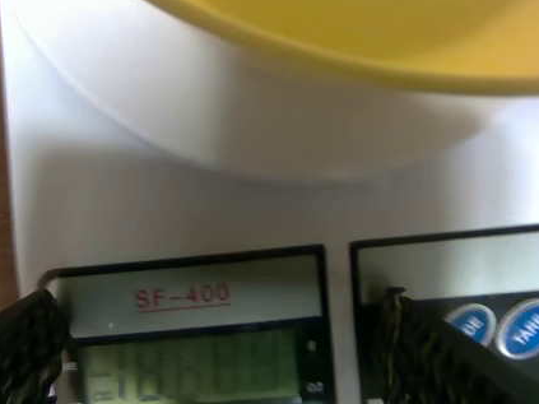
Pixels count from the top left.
[INFO] sideways and up-down TCP shift to the scale at 196,187: 0.5 centimeters to the left; 2.7 centimeters up
[INFO] the scale at 196,187 offset from fingertips along pointing direction: 1.4 centimeters
